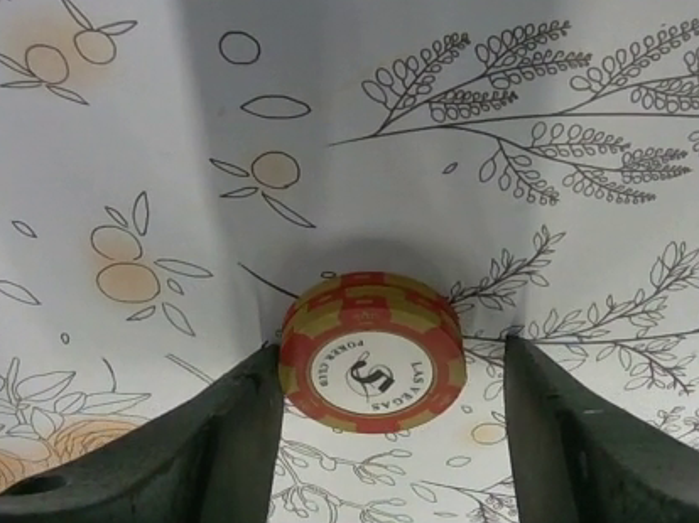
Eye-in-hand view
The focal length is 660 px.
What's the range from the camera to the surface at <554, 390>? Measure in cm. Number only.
10.8
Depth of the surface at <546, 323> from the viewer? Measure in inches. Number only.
5.6
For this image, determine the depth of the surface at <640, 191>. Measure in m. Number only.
0.120
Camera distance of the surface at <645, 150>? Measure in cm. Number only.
11.5
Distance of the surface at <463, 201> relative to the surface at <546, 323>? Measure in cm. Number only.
3.8
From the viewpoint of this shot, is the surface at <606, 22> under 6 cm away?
no
